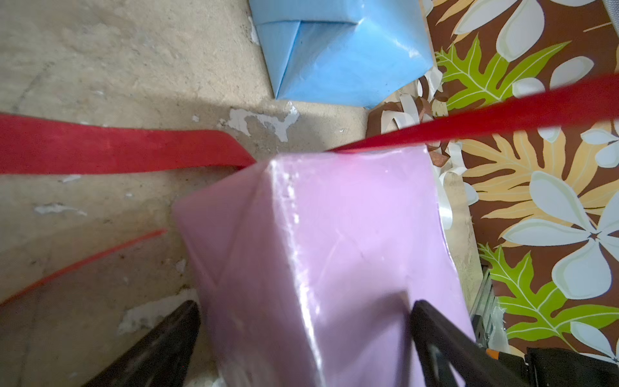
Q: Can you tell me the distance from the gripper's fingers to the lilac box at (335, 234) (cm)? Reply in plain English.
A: From the end effector fingertips to the lilac box at (335, 234) it is 4.6 centimeters.
